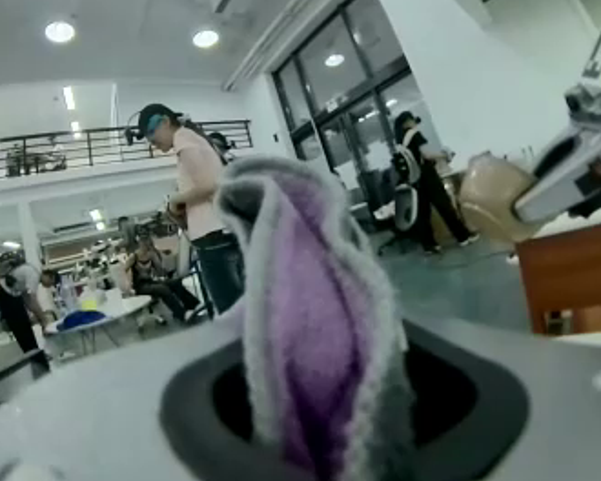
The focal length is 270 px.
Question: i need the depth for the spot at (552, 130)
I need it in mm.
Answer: 2347

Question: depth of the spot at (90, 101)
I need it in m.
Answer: 5.433

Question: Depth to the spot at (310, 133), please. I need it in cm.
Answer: 565.0

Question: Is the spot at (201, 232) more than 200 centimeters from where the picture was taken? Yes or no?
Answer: No

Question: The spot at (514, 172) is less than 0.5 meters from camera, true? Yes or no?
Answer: Yes

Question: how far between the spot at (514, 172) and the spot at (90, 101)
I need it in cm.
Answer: 821.8

